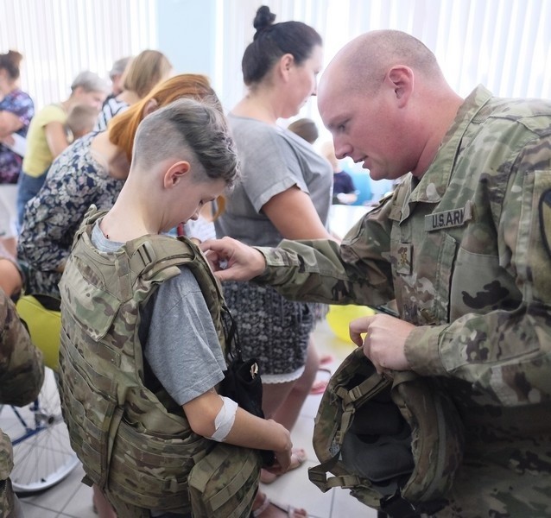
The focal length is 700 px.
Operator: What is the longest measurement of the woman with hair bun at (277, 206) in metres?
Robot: 1.65 m
